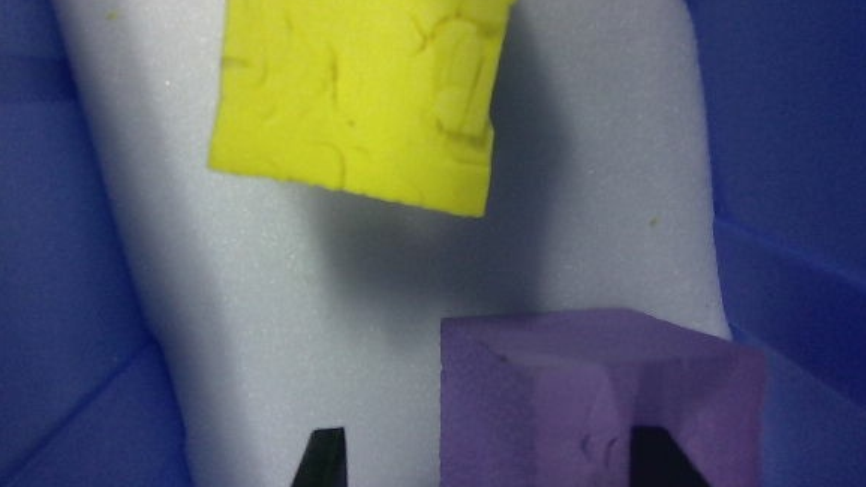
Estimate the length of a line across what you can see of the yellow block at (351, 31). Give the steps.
True size ≈ 5.3 cm
Edges: (226, 7), (499, 60)
Size in pixels = √((499 − 226)² + (60 − 7)²) = 278 px
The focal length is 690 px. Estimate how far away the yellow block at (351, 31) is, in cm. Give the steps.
Distance = focal length × true size ÷ size in pixels = 690 × 5.3 ÷ 278 = 13.2 cm
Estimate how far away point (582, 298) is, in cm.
20.5
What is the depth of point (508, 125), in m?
0.197
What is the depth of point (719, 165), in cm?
19.5
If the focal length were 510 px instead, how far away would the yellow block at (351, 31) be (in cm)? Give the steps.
Distance = focal length × true size ÷ size in pixels = 510 × 5.3 ÷ 278 = 9.7 cm
